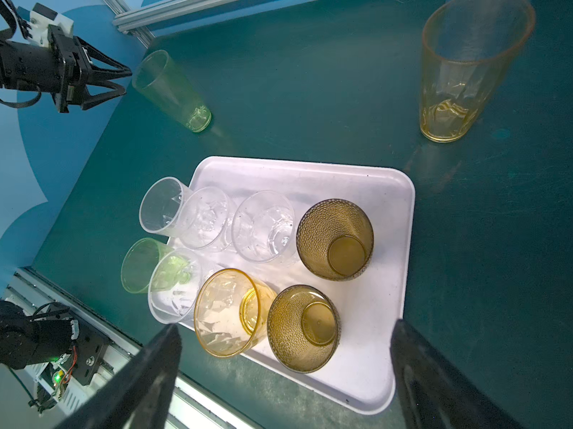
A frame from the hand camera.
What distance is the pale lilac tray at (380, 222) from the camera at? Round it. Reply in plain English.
The camera sees the pale lilac tray at (380, 222) at a depth of 33 cm.
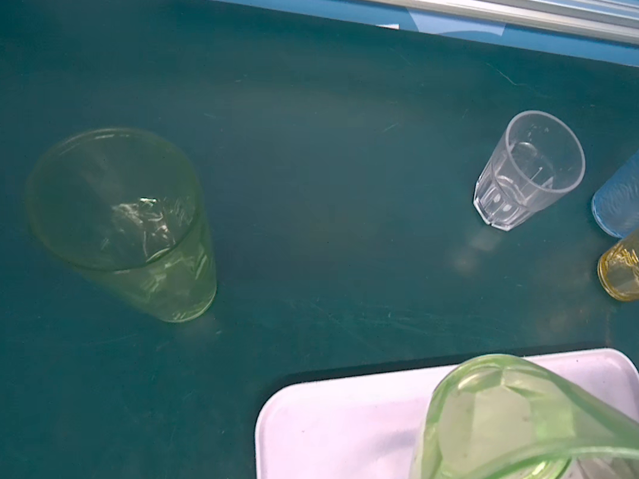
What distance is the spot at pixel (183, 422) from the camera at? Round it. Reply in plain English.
The camera sees the spot at pixel (183, 422) at a depth of 32 cm.
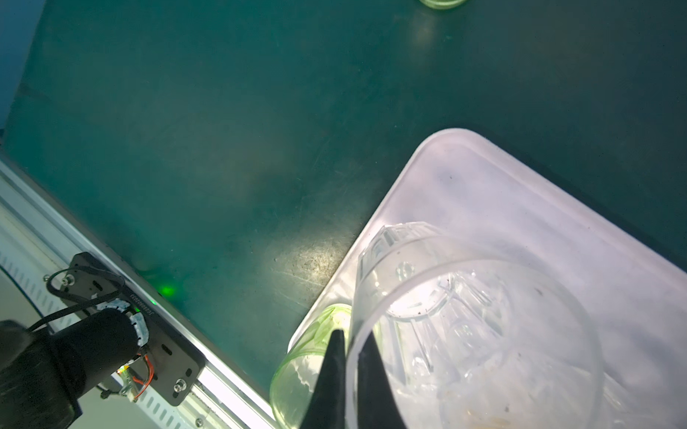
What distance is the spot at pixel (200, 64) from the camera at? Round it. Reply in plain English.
The camera sees the spot at pixel (200, 64) at a depth of 24 cm.
